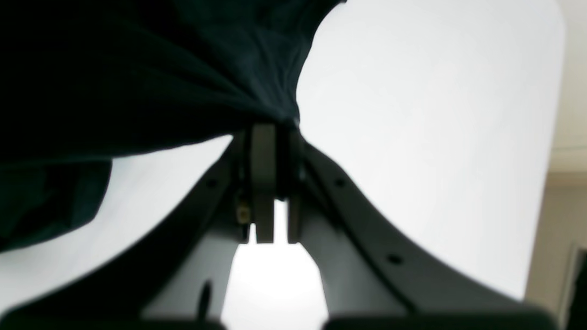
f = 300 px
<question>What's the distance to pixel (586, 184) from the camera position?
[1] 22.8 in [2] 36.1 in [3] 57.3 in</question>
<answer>[3]</answer>
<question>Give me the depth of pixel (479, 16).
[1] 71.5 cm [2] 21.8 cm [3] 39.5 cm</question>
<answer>[3]</answer>
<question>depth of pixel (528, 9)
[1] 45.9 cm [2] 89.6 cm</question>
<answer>[1]</answer>
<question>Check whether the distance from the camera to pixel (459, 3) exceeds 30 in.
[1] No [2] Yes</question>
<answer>[1]</answer>
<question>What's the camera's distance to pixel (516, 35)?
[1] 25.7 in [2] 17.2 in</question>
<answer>[2]</answer>
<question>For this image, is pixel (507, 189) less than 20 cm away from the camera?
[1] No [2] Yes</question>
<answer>[1]</answer>
